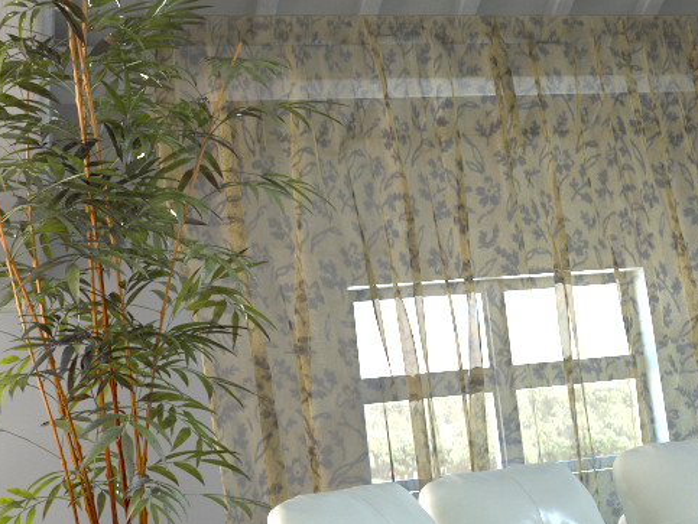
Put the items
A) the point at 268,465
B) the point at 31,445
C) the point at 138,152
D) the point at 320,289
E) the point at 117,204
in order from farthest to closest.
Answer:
the point at 268,465 > the point at 320,289 > the point at 31,445 > the point at 138,152 > the point at 117,204

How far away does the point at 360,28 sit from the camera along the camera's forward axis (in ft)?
35.7

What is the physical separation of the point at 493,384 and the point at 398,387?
2.70 feet

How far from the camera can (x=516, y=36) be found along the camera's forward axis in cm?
1079

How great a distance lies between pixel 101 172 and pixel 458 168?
11933mm

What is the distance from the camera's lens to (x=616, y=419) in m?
10.0

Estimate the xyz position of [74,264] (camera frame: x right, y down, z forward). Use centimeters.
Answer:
(-67, 1, 316)

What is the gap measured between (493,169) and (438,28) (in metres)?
1.29

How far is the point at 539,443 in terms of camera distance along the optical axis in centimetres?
928

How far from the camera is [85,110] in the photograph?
3.51m

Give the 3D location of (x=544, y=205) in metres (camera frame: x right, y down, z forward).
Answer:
(1.50, -0.43, 9.77)

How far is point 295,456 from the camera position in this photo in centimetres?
1060

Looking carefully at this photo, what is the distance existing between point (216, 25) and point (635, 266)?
411 centimetres

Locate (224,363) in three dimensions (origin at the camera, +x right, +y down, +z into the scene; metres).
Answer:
(-1.03, 0.83, 10.76)

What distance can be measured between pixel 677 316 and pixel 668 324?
0.30 feet

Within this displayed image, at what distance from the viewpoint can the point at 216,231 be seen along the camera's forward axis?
11.1 meters

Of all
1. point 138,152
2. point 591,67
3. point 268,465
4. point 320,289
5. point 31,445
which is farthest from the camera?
point 268,465

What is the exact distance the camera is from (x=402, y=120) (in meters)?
10.8

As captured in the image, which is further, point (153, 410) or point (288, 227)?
point (288, 227)

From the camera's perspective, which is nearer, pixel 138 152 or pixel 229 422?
pixel 138 152

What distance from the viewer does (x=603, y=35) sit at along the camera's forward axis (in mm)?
10641

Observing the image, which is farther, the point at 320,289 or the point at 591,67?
the point at 591,67

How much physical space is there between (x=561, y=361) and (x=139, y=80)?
22.7 ft
